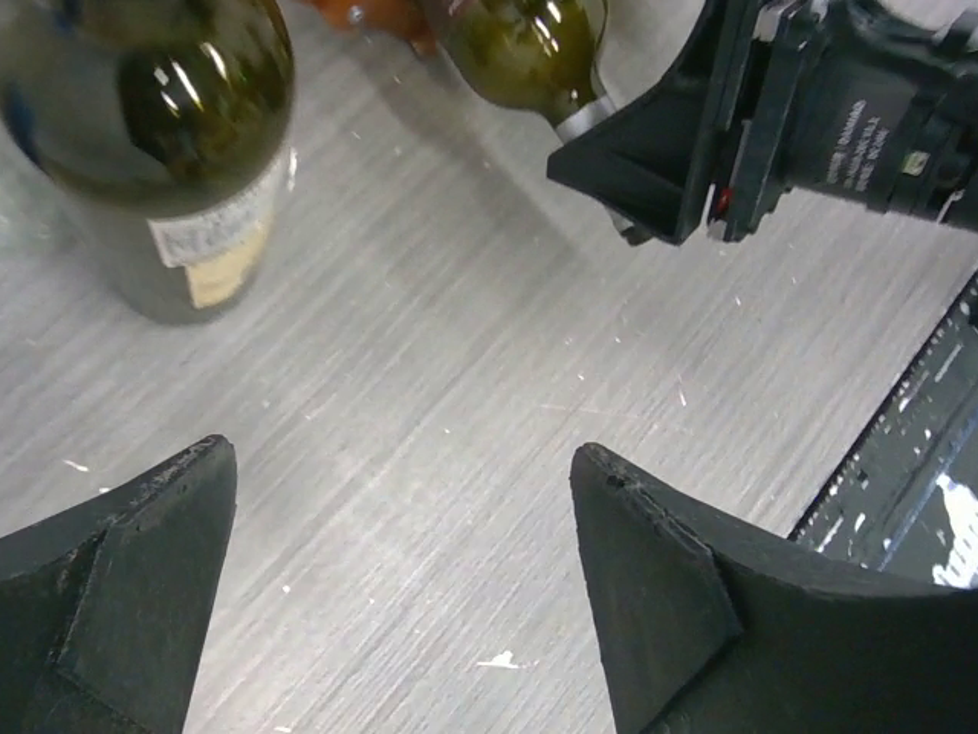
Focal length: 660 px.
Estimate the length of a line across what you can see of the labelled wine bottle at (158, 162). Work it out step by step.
Real size ≈ 6.3 cm
Endpoints: (34, 162), (286, 162)
Size in pixels = 286 - 34 = 252 px
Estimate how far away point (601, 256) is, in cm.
40.4
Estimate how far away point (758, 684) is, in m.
0.07
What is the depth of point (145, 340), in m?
0.33
